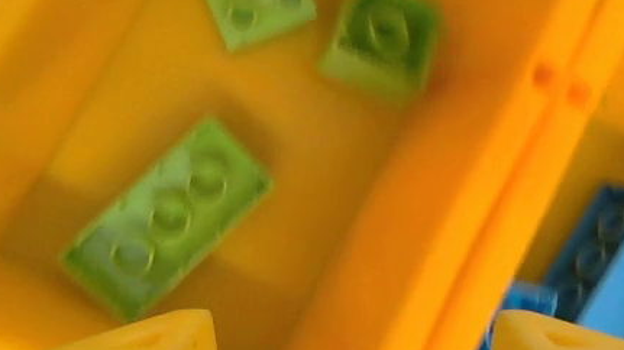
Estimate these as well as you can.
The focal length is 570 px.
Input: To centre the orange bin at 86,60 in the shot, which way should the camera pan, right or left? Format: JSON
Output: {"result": "left"}
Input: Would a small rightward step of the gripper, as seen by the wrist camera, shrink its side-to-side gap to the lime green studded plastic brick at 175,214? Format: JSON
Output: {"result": "no"}
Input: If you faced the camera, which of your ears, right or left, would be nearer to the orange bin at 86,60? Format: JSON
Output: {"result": "right"}
